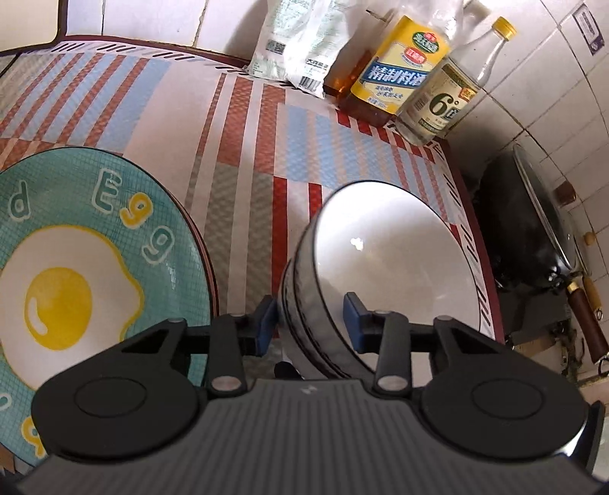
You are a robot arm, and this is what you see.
3D distance between the surface at [324, 54] and the surface at [473, 245]: 32.7 cm.
measured depth of the surface at [473, 245]: 36.2 cm.
nearer of the surface at [204, 220] and the surface at [467, 61]: The surface at [204, 220].
lens-to-surface at [273, 154] distance: 26.9 cm.
camera-to-surface at [324, 54] distance: 29.4 cm.
dist the surface at [204, 220] to the surface at [273, 154]: 10.1 cm.
